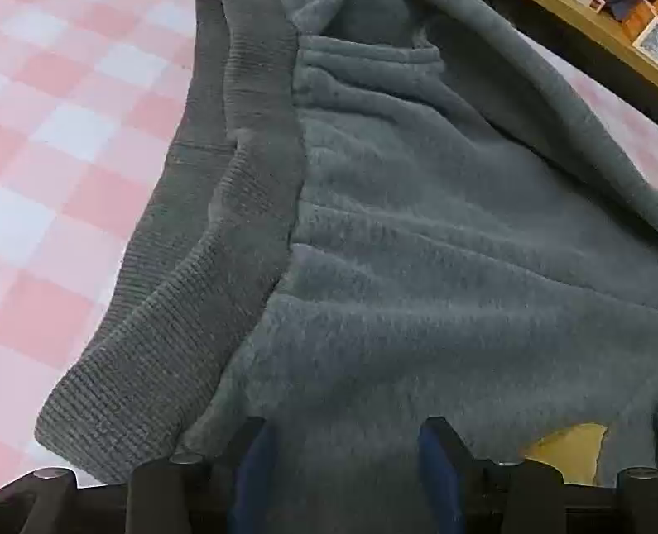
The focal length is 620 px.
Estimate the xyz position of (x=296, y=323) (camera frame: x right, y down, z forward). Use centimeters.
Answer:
(-0.9, 1.5, 16.9)

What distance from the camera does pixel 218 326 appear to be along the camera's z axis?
0.159 m

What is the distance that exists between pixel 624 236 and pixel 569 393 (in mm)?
125

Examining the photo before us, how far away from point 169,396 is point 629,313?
19.0cm

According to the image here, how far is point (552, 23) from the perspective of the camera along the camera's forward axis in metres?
0.523

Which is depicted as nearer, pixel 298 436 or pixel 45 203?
pixel 298 436

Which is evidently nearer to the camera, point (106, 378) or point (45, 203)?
point (106, 378)

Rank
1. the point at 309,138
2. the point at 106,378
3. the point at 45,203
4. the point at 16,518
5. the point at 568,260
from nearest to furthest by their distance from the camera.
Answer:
the point at 16,518 < the point at 106,378 < the point at 45,203 < the point at 309,138 < the point at 568,260

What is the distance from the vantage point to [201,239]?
17.0cm

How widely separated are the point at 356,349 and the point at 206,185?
0.070 meters

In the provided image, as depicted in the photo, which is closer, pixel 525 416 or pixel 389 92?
pixel 525 416

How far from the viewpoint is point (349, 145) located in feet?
0.741

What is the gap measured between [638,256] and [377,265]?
0.547 ft

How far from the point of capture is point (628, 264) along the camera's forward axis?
0.281 m

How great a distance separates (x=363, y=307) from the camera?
182 mm

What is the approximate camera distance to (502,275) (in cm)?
21.7

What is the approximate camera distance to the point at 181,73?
25.7cm

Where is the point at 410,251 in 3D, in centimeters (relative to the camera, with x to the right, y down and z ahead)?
(2.7, -0.5, 20.5)

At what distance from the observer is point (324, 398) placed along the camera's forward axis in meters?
0.165

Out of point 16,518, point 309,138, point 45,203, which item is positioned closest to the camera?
point 16,518

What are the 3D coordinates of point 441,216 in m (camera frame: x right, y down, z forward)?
(0.043, -0.019, 0.236)

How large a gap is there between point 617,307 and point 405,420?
0.120m

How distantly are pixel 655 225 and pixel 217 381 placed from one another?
0.807 feet
